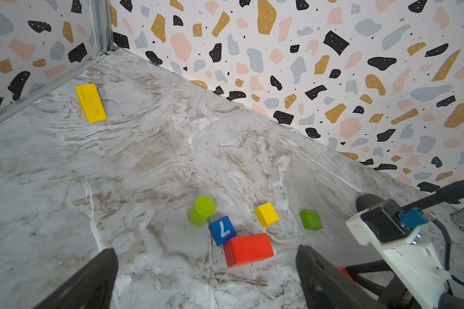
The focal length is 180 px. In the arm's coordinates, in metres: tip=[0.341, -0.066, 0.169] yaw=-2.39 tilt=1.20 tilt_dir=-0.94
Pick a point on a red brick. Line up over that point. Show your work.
Red brick: pixel (248, 248)
Where the gripper would land: (162, 297)
Offset right in the picture ≈ 0.102 m
Offset up in the picture ≈ 0.049 m
Picture right, in the arm's axes = (cos(yaw), sin(yaw)) = (cos(-2.39), sin(-2.39)) = (-0.731, -0.683)
Picture up, in the arm's axes = (-sin(yaw), cos(yaw)) = (0.683, -0.731)
Move = offset right · picture right + offset up · picture up = 0.102 · (-0.731, -0.683) + 0.049 · (0.683, -0.731) = (-0.041, -0.105) m
Target = tip + move = (0.341, -0.066) + (-0.041, -0.105) = (0.300, -0.171) m
Distance to move = √((-0.041)² + (-0.105)²) = 0.113 m
Lined up to begin with (within 0.02 m)? 0.113 ≥ 0.02, so no
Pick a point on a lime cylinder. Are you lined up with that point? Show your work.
Lime cylinder: pixel (202, 213)
Where the gripper would land: (162, 297)
Offset right in the picture ≈ 0.035 m
Offset up in the picture ≈ 0.083 m
Picture right, in the arm's axes = (cos(yaw), sin(yaw)) = (cos(-2.39), sin(-2.39)) = (-0.731, -0.683)
Picture up, in the arm's axes = (-sin(yaw), cos(yaw)) = (0.683, -0.731)
Move = offset right · picture right + offset up · picture up = 0.035 · (-0.731, -0.683) + 0.083 · (0.683, -0.731) = (0.031, -0.085) m
Target = tip + move = (0.341, -0.066) + (0.031, -0.085) = (0.372, -0.151) m
Distance to move = √(0.031² + (-0.085)²) = 0.090 m
Lined up (within 0.02 m)? 0.090 ≥ 0.02, so no
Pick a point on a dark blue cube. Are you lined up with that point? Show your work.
Dark blue cube: pixel (222, 229)
Where the gripper would land: (162, 297)
Offset right in the picture ≈ 0.072 m
Offset up in the picture ≈ 0.075 m
Picture right, in the arm's axes = (cos(yaw), sin(yaw)) = (cos(-2.39), sin(-2.39)) = (-0.731, -0.683)
Picture up, in the arm's axes = (-sin(yaw), cos(yaw)) = (0.683, -0.731)
Move = offset right · picture right + offset up · picture up = 0.072 · (-0.731, -0.683) + 0.075 · (0.683, -0.731) = (-0.001, -0.104) m
Target = tip + move = (0.341, -0.066) + (-0.001, -0.104) = (0.340, -0.170) m
Distance to move = √((-0.001)² + (-0.104)²) = 0.104 m
Lined up (within 0.02 m)? 0.104 ≥ 0.02, so no
